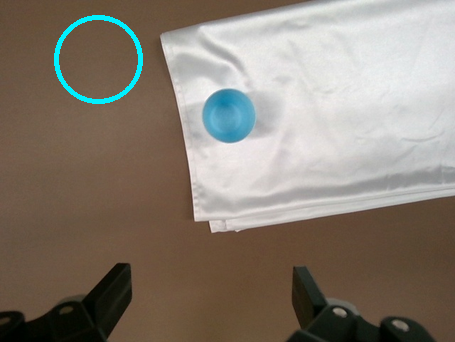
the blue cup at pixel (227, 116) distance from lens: 377 mm
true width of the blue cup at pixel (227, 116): 75 mm
